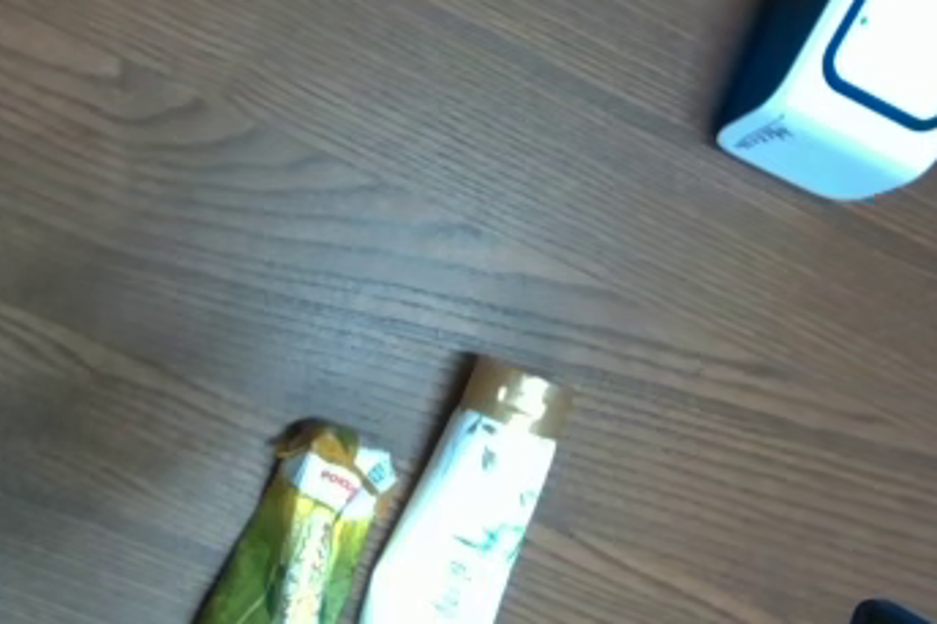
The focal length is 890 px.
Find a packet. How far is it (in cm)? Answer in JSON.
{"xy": [271, 617], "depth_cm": 37.8}
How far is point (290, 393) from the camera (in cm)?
42.2
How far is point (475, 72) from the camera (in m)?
0.43
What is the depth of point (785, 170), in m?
0.45
